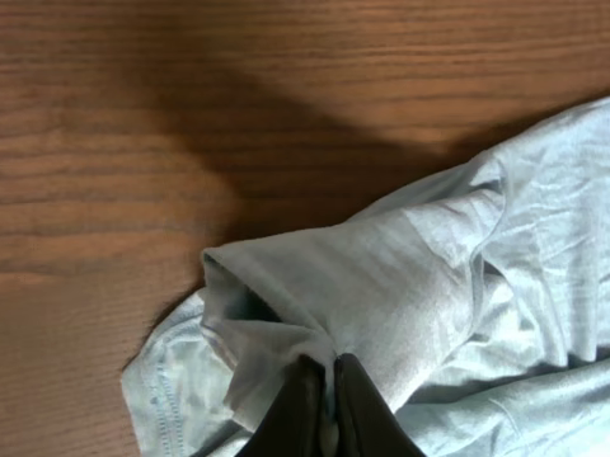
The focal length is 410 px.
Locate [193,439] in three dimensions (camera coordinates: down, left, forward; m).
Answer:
(0.112, 0.059, 0.221)

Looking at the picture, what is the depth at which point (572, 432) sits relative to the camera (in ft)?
0.854

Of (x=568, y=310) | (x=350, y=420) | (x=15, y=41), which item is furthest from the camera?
(x=568, y=310)

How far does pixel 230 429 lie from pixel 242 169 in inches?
5.48

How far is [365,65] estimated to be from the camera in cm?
23.0

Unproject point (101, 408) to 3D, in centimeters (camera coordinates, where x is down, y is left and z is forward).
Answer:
(9.0, 10.2, 21.2)

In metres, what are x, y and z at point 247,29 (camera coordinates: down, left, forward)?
(-0.104, 0.030, 0.217)

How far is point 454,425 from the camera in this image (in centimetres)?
23.7

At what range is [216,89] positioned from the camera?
21.5cm

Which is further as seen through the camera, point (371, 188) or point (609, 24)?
point (609, 24)

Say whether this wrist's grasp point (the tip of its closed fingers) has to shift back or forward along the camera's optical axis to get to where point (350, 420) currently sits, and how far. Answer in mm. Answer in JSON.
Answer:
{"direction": "back", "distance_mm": 31}

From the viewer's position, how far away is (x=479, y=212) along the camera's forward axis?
0.224 metres

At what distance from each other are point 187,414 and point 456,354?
156 millimetres

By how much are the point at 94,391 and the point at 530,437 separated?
0.836ft

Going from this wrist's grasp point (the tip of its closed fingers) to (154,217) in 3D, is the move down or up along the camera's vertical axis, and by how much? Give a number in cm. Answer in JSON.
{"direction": "up", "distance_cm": 3.9}

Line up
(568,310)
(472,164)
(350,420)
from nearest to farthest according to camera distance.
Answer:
(350,420)
(472,164)
(568,310)

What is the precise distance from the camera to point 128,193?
0.686 feet

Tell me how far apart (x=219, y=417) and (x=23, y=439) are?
92 mm

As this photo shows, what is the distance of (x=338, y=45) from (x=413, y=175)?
85 mm

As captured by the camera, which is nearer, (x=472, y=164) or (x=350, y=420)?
(x=350, y=420)

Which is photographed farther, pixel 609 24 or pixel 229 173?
pixel 609 24

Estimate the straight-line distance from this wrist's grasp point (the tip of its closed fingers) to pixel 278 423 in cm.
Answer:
3.4

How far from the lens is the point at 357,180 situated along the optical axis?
0.765 feet

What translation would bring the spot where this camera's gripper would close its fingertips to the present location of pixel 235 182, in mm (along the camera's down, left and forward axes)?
(-58, 41, 124)

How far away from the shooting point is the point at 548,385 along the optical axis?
25.4cm

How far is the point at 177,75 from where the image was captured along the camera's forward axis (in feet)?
0.692

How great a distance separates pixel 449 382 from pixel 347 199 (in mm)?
127
